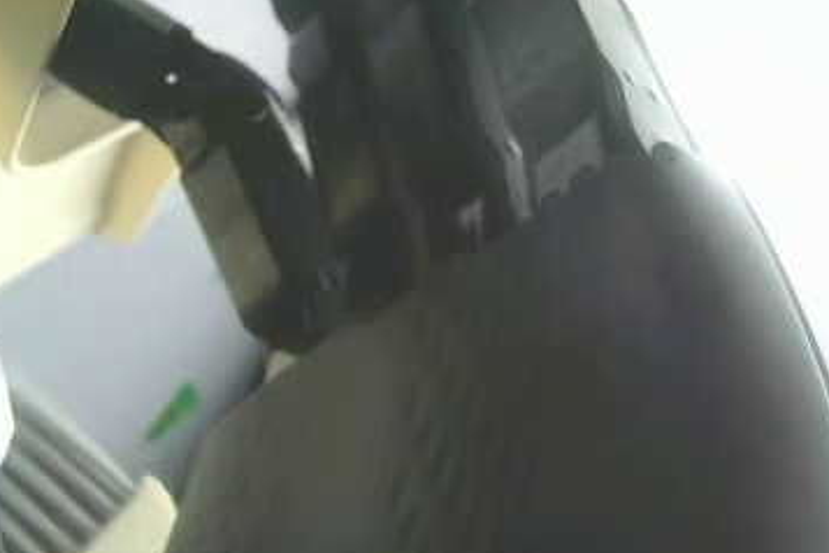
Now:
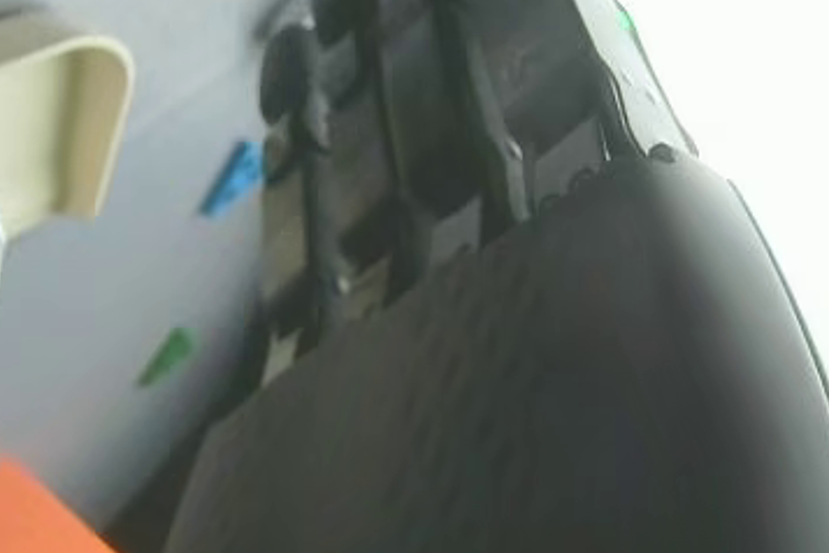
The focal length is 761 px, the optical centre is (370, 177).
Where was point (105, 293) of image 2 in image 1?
[128, 350]
